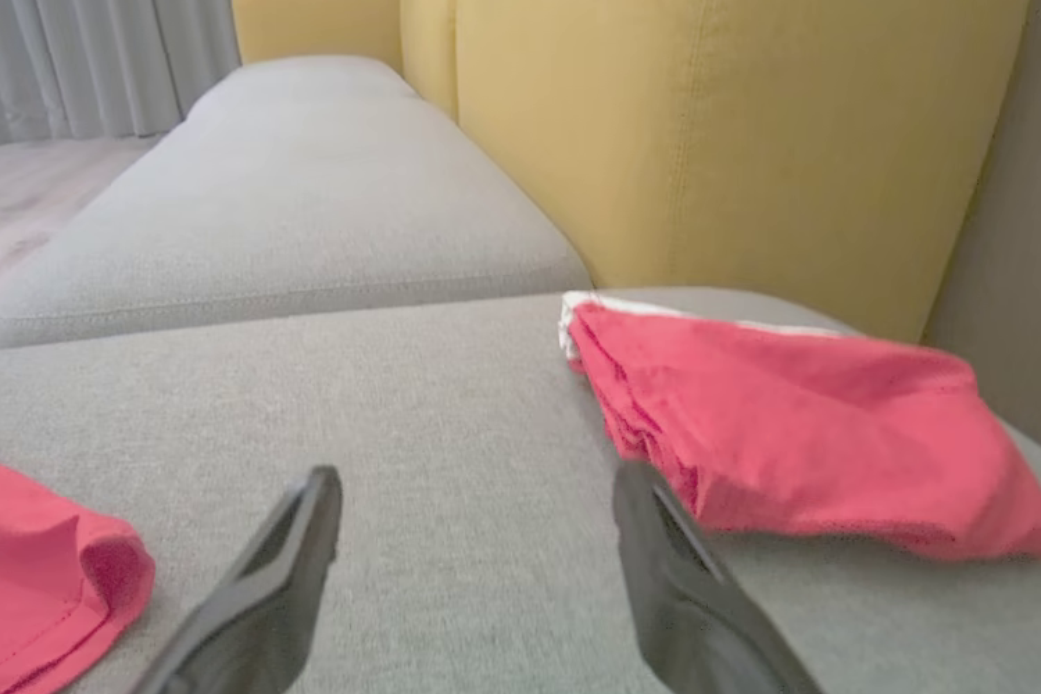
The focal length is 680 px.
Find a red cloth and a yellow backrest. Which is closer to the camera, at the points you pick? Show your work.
Red cloth: pixel (815, 435), depth ≈ 25.2 cm
Yellow backrest: pixel (734, 32), depth ≈ 49.3 cm
Comparison: 25.2 < 49.3
Closer: red cloth
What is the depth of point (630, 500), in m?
0.096
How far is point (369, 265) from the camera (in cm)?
61.1
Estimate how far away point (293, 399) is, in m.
0.327
